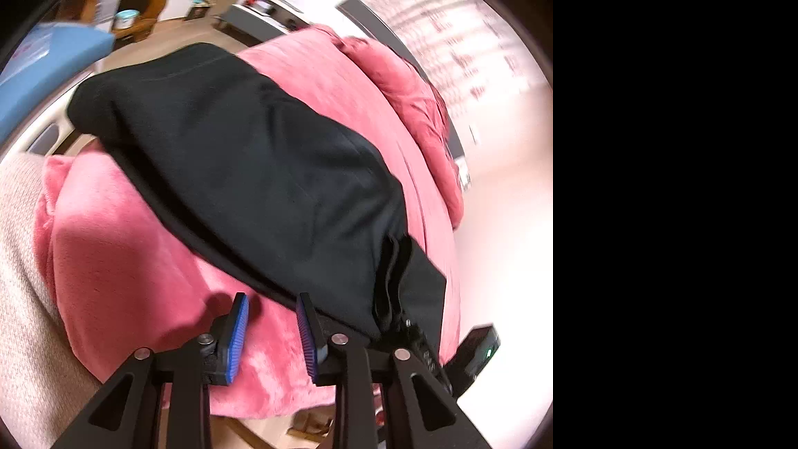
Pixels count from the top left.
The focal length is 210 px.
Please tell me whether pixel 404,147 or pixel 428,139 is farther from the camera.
pixel 428,139
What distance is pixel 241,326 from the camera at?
9.1 centimeters
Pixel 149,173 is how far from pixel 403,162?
65.6 centimeters
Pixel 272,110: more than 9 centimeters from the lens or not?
yes
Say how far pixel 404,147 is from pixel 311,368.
83.1 centimeters
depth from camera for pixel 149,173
11.4 centimeters
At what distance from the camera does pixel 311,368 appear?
6.9 centimeters
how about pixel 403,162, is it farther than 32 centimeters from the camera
yes
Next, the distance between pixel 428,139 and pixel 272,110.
129.8 centimeters
